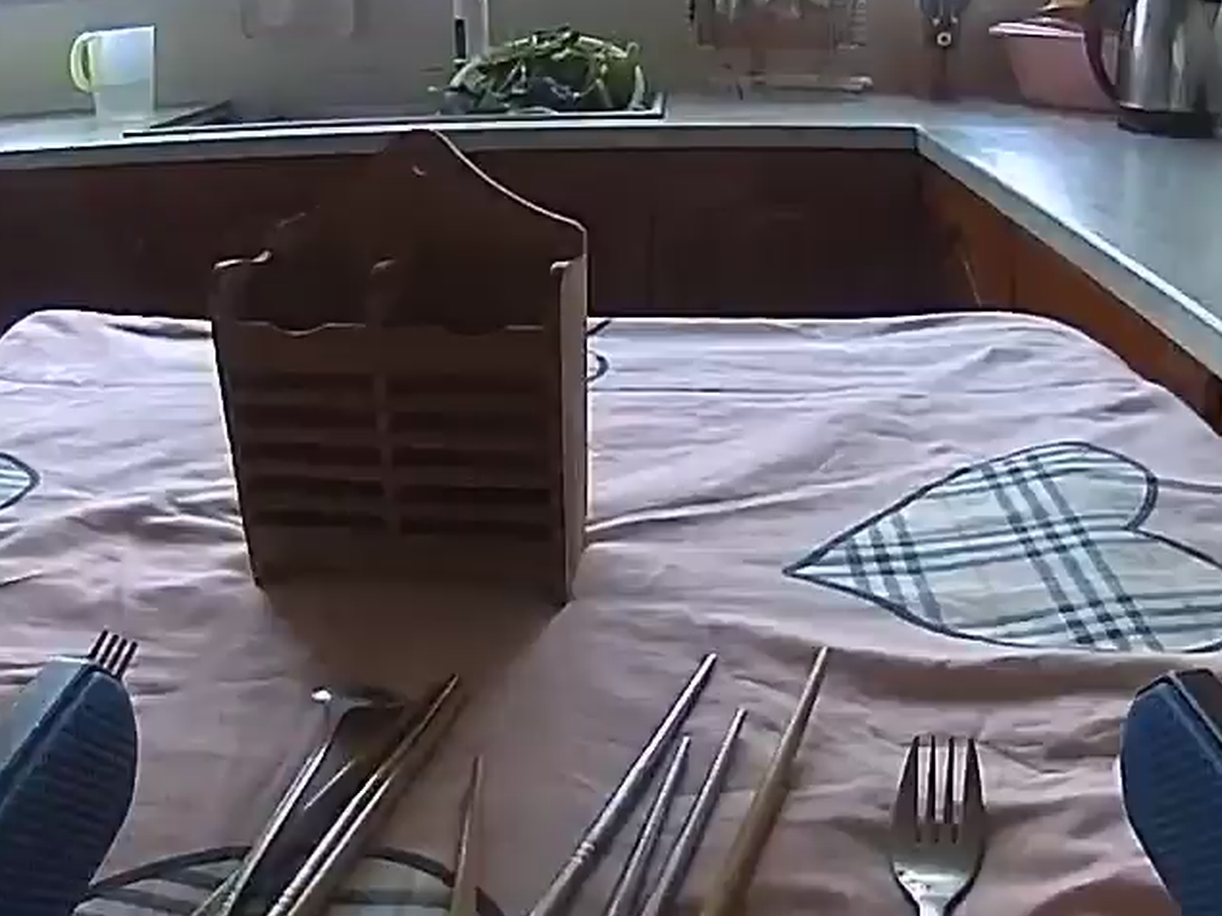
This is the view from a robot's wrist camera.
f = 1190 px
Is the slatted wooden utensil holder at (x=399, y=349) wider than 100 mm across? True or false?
True
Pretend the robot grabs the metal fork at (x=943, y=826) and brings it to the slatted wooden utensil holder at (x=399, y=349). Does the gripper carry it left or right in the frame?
Left
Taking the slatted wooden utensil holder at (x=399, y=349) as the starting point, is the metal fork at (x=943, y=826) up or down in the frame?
Down
